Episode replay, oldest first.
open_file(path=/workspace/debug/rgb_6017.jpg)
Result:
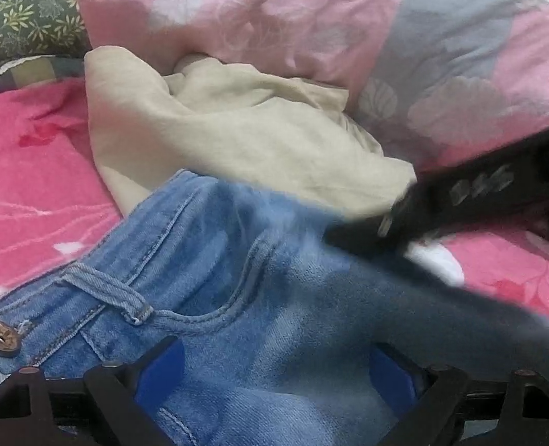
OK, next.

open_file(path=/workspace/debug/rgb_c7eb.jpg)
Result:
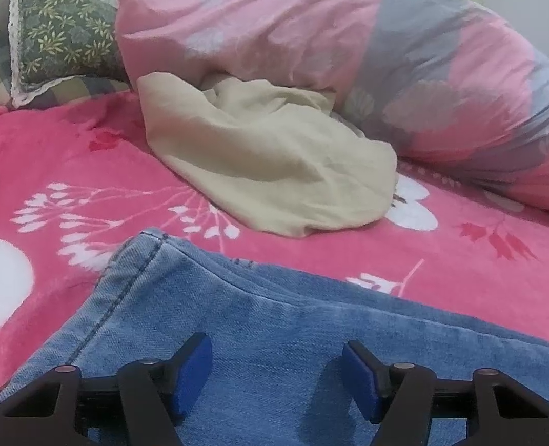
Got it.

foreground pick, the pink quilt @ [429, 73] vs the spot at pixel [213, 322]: The spot at pixel [213, 322].
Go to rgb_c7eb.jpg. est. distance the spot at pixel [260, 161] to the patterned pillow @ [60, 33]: 38.2 centimetres.
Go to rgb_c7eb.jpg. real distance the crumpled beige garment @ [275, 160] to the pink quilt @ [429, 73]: 29.0 centimetres.
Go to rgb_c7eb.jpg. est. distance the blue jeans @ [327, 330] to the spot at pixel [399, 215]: 31.1 centimetres.
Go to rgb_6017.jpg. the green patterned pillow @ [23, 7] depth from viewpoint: 35.3 centimetres.
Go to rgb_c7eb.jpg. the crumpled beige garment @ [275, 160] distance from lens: 35.8 centimetres.
